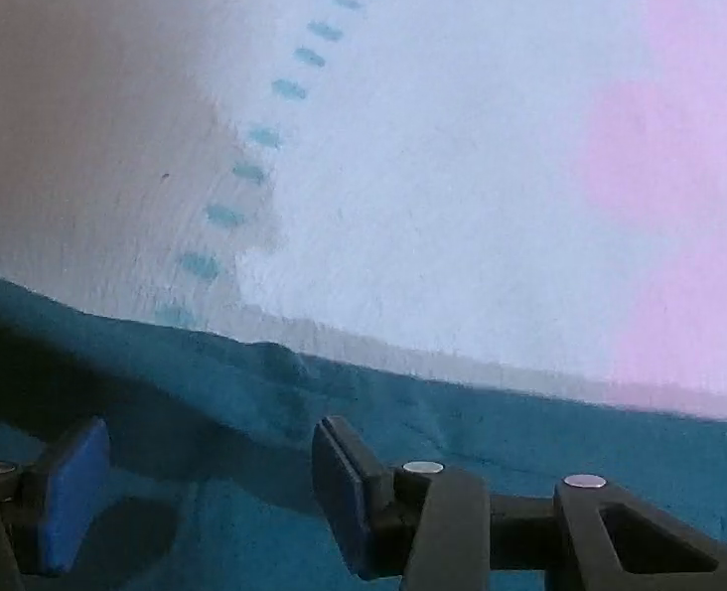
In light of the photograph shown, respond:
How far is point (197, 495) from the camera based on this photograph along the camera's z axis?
0.565 ft

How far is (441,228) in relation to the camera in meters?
0.22

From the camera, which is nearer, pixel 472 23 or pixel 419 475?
pixel 419 475

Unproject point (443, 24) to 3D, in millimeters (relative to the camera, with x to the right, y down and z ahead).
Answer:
(31, -96, 255)

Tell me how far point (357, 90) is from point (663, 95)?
5.67 inches

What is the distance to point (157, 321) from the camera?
0.599 ft

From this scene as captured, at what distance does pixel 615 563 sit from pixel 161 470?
0.395ft

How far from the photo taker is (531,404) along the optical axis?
0.702ft

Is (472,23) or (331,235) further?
(472,23)

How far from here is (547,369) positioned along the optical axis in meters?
0.22

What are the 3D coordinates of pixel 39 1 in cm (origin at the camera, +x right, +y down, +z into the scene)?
(-9.7, -9.1, 20.1)

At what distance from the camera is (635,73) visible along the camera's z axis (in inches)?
11.30

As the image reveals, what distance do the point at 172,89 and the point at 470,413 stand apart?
125mm

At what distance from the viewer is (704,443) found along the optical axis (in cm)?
23.4

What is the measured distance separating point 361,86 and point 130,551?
15.4cm

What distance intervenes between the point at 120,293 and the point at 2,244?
33 mm

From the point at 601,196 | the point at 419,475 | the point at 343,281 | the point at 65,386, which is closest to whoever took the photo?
the point at 419,475

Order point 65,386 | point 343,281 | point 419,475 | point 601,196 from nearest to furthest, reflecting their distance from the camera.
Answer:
1. point 419,475
2. point 65,386
3. point 343,281
4. point 601,196

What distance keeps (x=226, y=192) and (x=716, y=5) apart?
0.952ft

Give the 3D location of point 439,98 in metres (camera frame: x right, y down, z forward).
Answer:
(0.026, -0.064, 0.241)

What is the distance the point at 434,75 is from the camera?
244 millimetres

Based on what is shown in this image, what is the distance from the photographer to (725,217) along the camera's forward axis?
27.8cm

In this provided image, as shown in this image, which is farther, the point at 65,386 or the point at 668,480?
the point at 668,480
